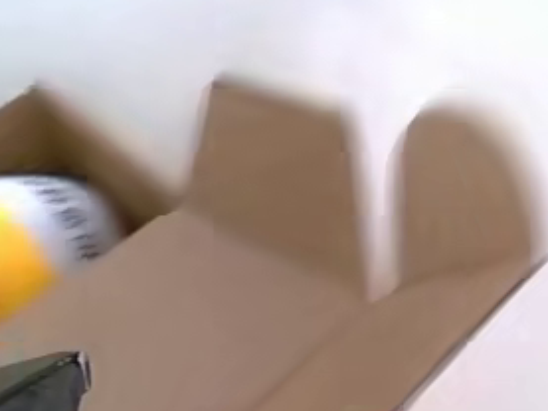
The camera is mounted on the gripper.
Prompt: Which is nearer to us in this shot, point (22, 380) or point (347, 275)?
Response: point (22, 380)

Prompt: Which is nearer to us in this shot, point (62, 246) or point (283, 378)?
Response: point (283, 378)

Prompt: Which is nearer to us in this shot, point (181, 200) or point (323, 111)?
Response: point (323, 111)

